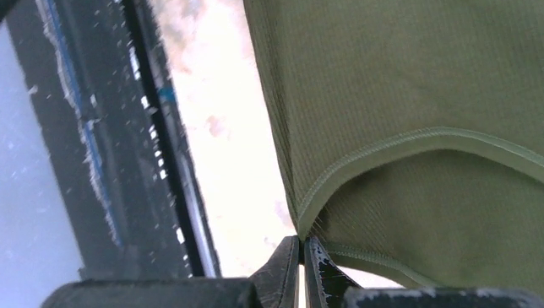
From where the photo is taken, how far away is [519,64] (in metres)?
0.13

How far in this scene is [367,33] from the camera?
5.74 inches

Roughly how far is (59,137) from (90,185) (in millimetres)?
42

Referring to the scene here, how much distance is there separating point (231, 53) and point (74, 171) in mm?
164

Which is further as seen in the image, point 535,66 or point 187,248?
point 187,248

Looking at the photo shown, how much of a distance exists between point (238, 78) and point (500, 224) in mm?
143

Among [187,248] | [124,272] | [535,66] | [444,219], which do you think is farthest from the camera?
[124,272]

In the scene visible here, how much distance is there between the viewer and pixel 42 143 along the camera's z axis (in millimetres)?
294

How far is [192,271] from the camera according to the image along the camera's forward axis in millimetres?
256

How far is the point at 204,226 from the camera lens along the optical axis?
0.794 ft

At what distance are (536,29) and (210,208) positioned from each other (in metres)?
0.19

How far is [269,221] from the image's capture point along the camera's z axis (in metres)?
0.21

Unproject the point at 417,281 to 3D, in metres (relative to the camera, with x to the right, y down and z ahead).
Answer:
(0.062, 0.055, 0.151)

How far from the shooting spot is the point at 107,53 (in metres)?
0.24

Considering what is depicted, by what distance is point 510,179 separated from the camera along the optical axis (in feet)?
0.45

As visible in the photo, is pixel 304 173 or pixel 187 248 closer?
pixel 304 173

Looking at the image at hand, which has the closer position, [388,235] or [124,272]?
[388,235]

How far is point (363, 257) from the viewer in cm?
15.7

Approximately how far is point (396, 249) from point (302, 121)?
0.07m

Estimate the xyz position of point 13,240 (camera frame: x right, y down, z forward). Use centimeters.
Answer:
(-24.0, 8.0, 36.4)

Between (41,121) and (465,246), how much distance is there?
294 millimetres

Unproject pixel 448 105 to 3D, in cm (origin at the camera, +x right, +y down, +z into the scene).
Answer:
(7.0, -1.9, 13.9)

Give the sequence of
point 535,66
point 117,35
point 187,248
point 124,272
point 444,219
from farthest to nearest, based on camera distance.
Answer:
1. point 124,272
2. point 187,248
3. point 117,35
4. point 444,219
5. point 535,66
